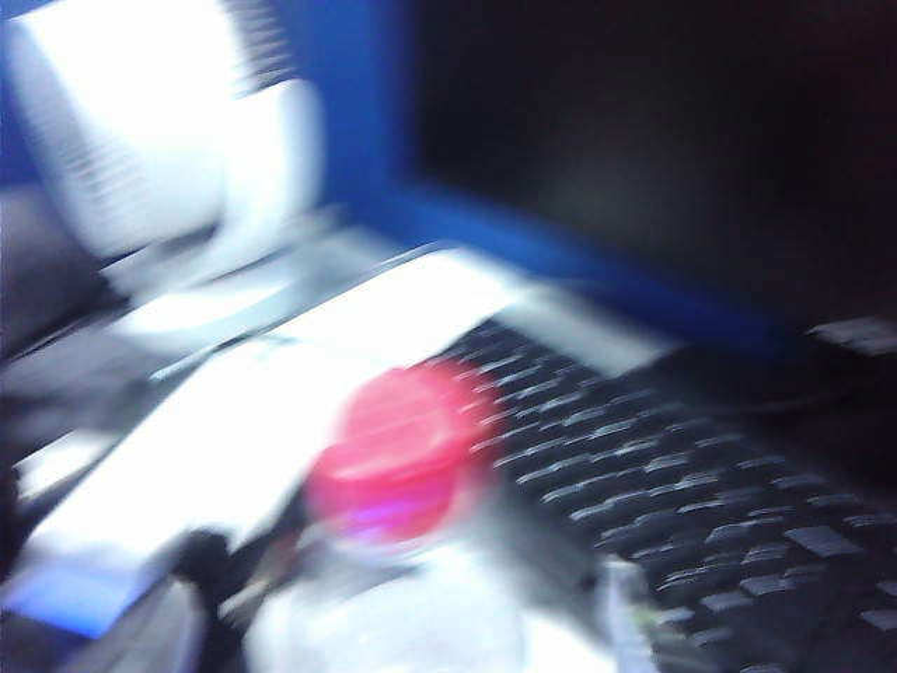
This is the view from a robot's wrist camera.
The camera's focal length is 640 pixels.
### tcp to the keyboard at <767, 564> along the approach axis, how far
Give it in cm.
About 14.7 cm along the axis.

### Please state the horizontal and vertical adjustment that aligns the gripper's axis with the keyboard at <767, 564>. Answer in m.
It's 0.156 m right and 0.175 m down in the gripper's frame.

